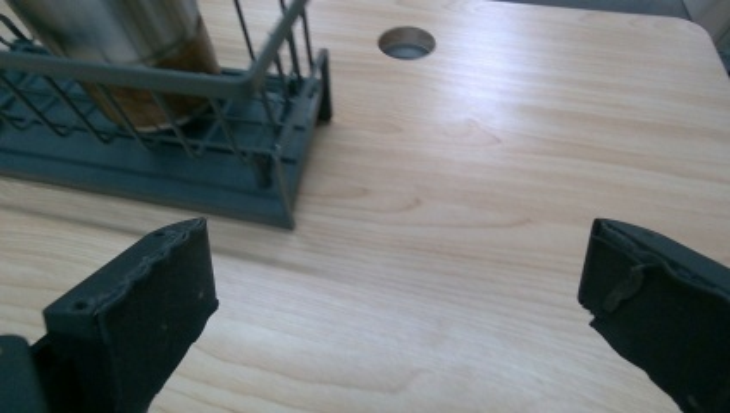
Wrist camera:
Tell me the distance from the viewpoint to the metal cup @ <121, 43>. I'd say 16.0 centimetres.
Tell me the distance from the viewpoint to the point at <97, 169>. I'd say 23.1 centimetres.
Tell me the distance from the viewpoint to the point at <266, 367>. I'd say 18.0 centimetres.
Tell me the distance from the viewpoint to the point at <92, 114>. I'd say 23.6 centimetres.
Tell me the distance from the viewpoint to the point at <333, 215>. I'd say 22.7 centimetres.
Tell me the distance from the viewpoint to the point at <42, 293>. I'd say 20.4 centimetres.
